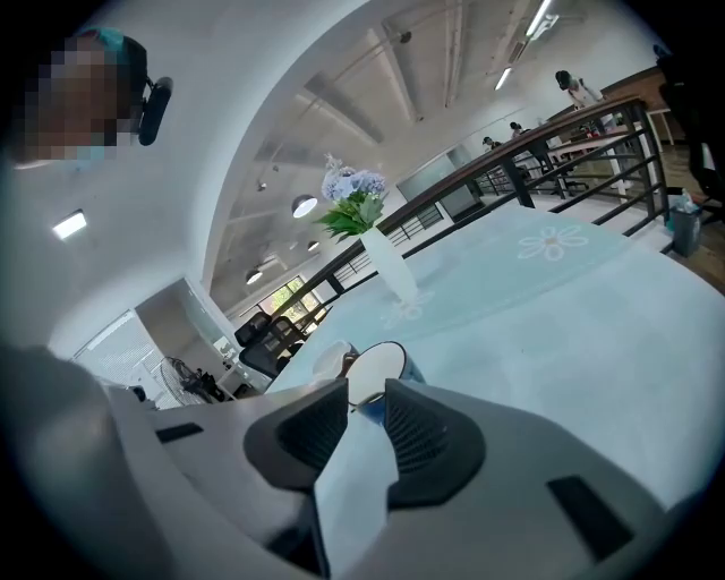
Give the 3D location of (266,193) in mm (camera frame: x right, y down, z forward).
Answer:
(-2285, -2240, 3284)

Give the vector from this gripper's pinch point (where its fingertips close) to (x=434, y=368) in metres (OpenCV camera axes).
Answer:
(0.105, 0.060, 0.117)

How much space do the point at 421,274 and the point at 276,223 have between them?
5.172m

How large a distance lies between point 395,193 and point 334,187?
5.999 meters

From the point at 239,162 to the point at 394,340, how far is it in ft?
5.652

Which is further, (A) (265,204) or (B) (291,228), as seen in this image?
(B) (291,228)

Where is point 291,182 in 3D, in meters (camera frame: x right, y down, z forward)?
(-1.840, -2.659, 3.609)

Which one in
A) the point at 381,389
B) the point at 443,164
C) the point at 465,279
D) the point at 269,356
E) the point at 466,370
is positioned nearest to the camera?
the point at 381,389

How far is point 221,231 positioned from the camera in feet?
5.138

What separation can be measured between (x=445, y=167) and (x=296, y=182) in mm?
4597

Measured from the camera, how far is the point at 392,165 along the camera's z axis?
15.864 feet

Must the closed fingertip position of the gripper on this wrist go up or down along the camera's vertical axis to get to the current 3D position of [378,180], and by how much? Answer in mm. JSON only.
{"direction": "up", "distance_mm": 284}

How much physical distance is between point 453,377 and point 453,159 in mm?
6465

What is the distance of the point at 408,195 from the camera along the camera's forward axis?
539.0 centimetres

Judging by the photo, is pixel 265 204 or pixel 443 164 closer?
pixel 265 204

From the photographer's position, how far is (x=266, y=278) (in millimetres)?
5070

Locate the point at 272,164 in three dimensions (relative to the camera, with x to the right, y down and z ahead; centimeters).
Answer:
(-185.3, -248.6, 267.0)

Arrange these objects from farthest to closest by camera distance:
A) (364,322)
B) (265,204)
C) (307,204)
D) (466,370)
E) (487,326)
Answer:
(265,204), (307,204), (364,322), (487,326), (466,370)

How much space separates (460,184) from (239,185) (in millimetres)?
1780

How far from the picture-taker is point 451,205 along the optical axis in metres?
4.938

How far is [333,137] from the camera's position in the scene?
3234 millimetres

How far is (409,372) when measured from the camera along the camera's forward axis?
140 mm

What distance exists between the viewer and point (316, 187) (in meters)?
4.458

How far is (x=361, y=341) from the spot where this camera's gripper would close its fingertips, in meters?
0.332

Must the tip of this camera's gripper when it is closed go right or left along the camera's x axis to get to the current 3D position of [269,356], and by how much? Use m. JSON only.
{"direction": "left", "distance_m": 0.734}

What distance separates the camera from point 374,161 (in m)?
4.857

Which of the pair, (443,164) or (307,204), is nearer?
(307,204)
